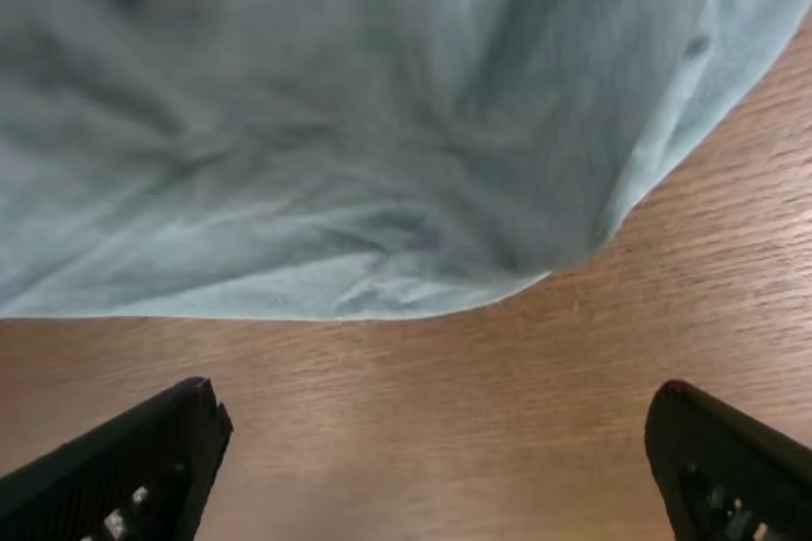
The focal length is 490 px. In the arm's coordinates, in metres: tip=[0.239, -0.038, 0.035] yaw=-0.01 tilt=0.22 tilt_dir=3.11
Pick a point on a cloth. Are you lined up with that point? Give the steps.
Cloth: at (251, 159)
Going straight down, the gripper lands at: (474, 318)
Gap right in the image: about -0.062 m
Gap up in the image: about 0.043 m
Image right, in the arm's axes = (cos(yaw), sin(yaw)) = (cos(-0.01), sin(-0.01)) = (1.000, -0.010)
Image up, in the arm's axes = (-sin(yaw), cos(yaw)) = (0.010, 1.000)
Move = gap right * image right + gap up * image up = -0.062 * (1.000, -0.010) + 0.043 * (0.010, 1.000) = (-0.062, 0.044) m
Goal = tip + move = (0.239, -0.038) + (-0.062, 0.044) = (0.177, 0.006) m
Length of the move = sqrt((-0.062)^2 + 0.044^2) = 0.076 m
Lined up (within 0.02 m)? 0.076 >= 0.02, so no
